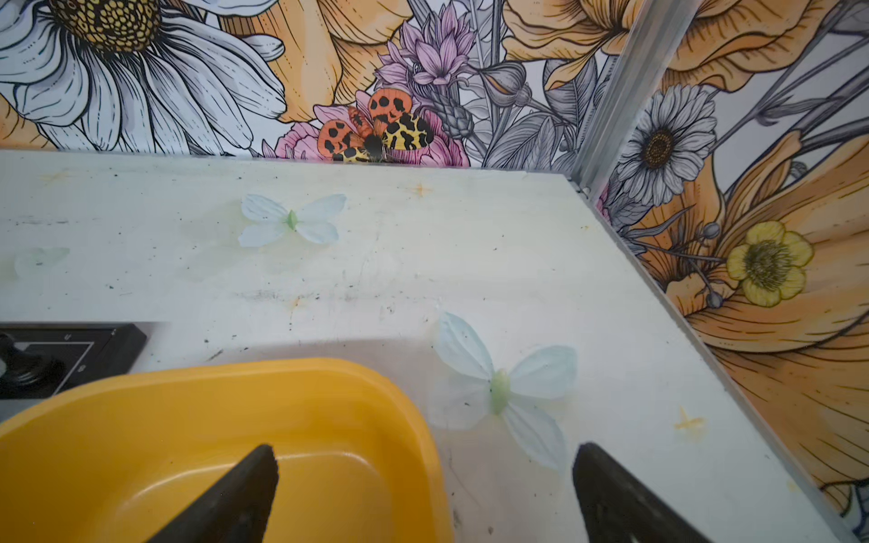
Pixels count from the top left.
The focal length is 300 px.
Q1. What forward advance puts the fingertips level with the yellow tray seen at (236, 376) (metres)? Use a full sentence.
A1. Only counting the approach direction, the yellow tray seen at (236, 376) is forward of the fingertip plane by 0.034 m.

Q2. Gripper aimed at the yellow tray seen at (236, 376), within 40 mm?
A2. no

